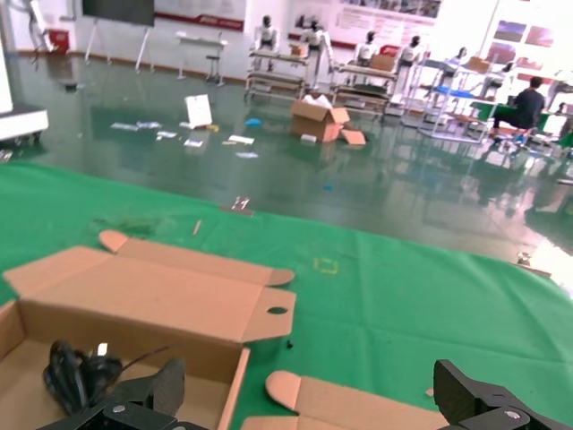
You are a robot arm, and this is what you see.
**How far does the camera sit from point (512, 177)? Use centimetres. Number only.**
493.2

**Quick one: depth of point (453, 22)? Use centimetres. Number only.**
574.0

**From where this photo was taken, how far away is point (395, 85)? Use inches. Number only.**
249.4

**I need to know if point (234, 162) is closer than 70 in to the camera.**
Nope

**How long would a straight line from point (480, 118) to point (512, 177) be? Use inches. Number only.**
64.6

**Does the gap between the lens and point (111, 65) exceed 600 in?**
Nope

